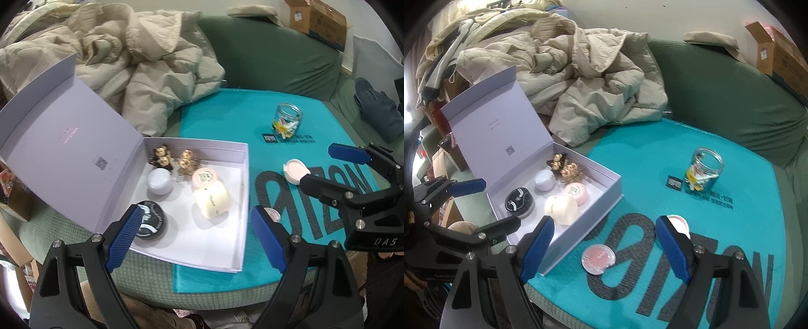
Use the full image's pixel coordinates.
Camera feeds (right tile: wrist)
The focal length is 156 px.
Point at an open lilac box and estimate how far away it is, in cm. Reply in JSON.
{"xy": [606, 202], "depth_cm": 27.1}
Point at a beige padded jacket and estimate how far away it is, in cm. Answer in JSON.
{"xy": [595, 80], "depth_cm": 41.3}
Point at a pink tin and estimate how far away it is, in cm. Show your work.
Pixel: (576, 192)
Edge pixels: (567, 184), (587, 200)
Size in the image = sqrt((587 - 567)^2 + (200 - 184)^2) = 26 px
Real size: about 5.2 cm
Depth = focal length * real size / size in the image = 156 * 5.2 / 26 = 31.2 cm
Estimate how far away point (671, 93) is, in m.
0.488
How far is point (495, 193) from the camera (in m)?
0.303
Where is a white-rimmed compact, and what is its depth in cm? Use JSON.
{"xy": [680, 222], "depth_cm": 24.9}
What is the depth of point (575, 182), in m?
0.328
